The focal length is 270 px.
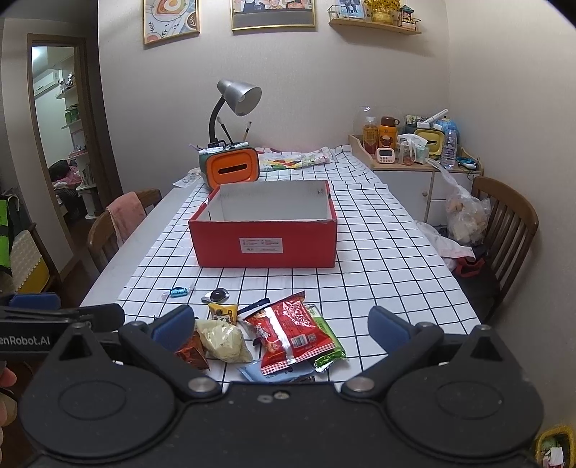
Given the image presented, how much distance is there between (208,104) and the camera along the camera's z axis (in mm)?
1137

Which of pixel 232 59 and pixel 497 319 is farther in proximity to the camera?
pixel 232 59

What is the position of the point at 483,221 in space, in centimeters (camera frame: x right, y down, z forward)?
(84.4, -9.7, 89.6)

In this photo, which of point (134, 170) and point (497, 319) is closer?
point (497, 319)

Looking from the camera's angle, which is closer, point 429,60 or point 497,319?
point 497,319

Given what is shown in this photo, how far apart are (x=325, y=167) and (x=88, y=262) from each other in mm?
2214

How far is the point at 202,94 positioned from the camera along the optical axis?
1.107 m

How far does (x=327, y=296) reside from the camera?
0.462 m

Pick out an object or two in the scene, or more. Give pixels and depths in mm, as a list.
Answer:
- blue wrapped candy (177,291): 477 mm
- dark round sweet (217,296): 468 mm
- red packet (292,331): 344 mm
- open red box (265,244): 506 mm
- side cabinet (414,169): 995 mm

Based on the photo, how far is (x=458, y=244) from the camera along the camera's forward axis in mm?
946

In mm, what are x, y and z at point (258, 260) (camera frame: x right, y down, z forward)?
(-49, 31, 530)

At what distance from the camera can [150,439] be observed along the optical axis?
0.036 m

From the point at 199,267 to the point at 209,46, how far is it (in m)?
1.087

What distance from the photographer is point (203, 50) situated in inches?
38.99

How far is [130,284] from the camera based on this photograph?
51.4 centimetres

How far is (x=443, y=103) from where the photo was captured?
3.647ft

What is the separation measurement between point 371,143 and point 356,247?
0.694 m

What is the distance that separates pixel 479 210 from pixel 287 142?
0.943 meters
